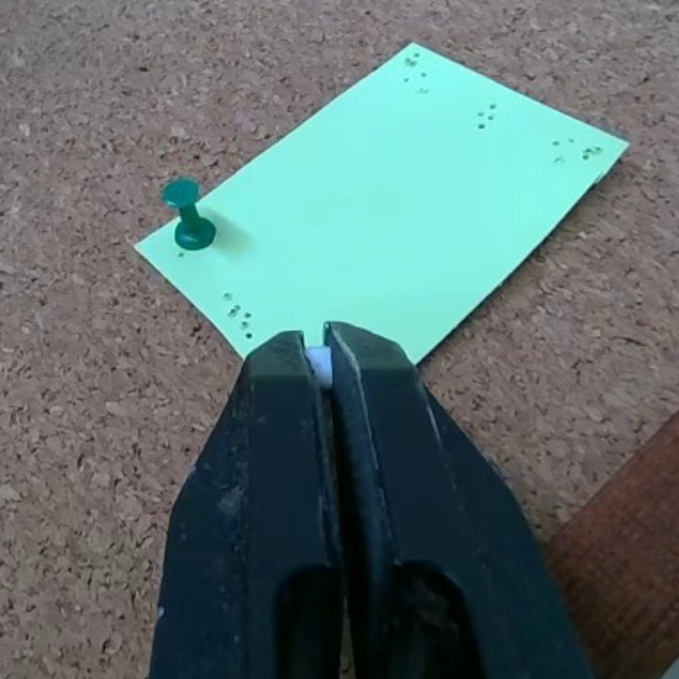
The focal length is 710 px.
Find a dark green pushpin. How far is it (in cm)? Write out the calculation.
Location: (188, 215)
Opposite edges: (177, 179), (200, 248)
Size in pixels = √((200 − 177)² + (248 − 179)²) = 73 px
Real size ≈ 1.4 cm
Depth = focal length × real size / size in pixels = 710 × 1.4 / 73 = 13.6 cm
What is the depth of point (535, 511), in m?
0.096
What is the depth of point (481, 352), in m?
0.111
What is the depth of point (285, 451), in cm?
6.9
